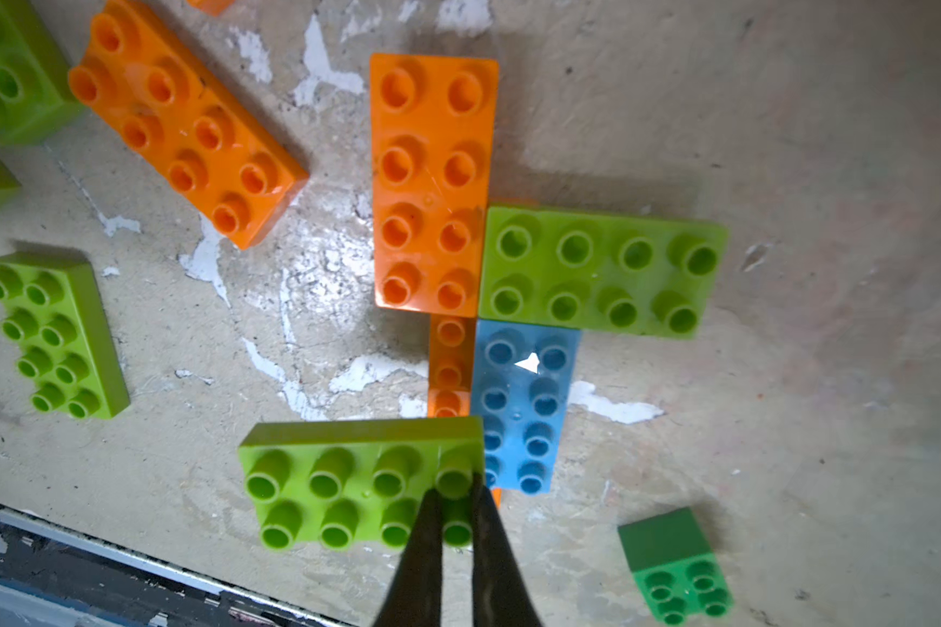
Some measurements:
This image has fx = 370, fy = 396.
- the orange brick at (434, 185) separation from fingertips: 3.1 inches.
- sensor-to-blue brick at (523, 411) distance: 4.8 inches.
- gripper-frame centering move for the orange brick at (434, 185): Left: 0.2 inches, then up: 2.8 inches.
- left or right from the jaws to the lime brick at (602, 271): Right.
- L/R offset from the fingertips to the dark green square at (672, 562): Right: 3.3 inches.
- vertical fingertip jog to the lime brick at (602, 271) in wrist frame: Up: 2.0 inches.
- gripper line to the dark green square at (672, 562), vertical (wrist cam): Down: 2.4 inches.
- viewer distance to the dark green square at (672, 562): 5.6 inches.
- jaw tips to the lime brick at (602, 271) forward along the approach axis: 1.3 inches.
